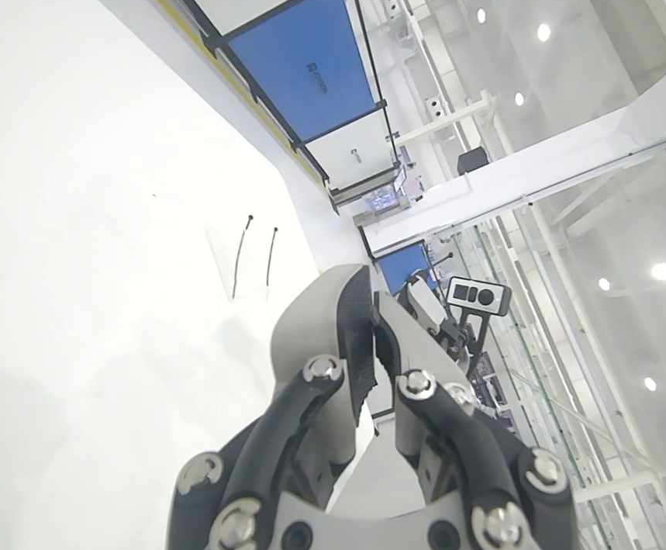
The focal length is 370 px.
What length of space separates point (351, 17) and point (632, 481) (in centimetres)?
592.3

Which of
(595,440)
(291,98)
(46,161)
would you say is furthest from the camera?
(595,440)

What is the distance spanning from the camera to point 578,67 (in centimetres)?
342.0

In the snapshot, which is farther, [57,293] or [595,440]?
[595,440]

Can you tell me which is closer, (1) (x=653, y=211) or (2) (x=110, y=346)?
(2) (x=110, y=346)

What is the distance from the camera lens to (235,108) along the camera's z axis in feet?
6.996

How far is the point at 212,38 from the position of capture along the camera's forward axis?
2.044 meters

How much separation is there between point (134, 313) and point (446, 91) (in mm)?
5953

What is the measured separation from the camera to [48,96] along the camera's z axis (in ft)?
0.918

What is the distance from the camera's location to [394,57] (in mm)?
5197

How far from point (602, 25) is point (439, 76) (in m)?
2.394

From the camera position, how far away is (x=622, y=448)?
418.2 cm

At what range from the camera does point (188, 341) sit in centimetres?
31.6

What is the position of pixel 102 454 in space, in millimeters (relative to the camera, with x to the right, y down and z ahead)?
(-132, 104, 212)

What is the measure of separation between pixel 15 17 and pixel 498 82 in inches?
225.33

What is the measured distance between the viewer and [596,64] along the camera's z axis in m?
3.197

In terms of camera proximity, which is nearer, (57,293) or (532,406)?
(57,293)

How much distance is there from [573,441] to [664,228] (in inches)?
139.27

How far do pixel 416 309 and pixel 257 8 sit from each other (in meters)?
2.242

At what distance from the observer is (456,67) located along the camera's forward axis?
5.149m

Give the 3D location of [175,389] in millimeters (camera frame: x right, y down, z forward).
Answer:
(-120, 89, 281)

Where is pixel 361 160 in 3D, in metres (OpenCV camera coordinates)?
(0.306, -1.138, 3.545)

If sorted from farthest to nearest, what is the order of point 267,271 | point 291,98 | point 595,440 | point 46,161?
point 595,440 → point 291,98 → point 267,271 → point 46,161
